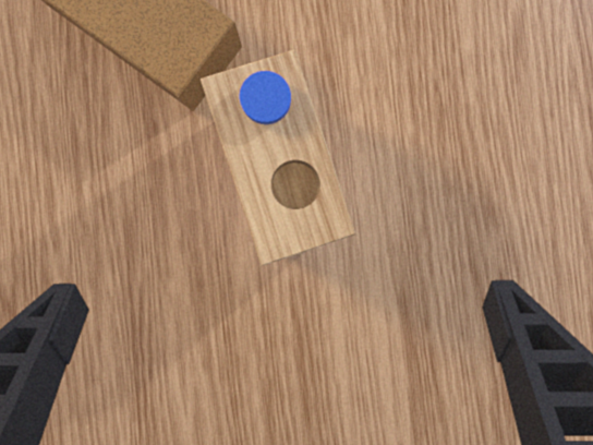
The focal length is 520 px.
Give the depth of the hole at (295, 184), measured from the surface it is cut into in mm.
15
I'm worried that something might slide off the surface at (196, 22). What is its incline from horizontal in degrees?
0
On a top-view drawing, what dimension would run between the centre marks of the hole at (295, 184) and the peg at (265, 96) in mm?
31
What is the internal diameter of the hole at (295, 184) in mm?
17
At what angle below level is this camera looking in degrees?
88
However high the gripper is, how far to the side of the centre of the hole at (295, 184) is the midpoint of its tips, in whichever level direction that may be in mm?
31
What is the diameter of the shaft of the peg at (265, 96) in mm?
17
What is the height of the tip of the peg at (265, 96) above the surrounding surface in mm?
7
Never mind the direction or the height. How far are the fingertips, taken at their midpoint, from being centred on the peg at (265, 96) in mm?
60
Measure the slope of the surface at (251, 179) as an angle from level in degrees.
0
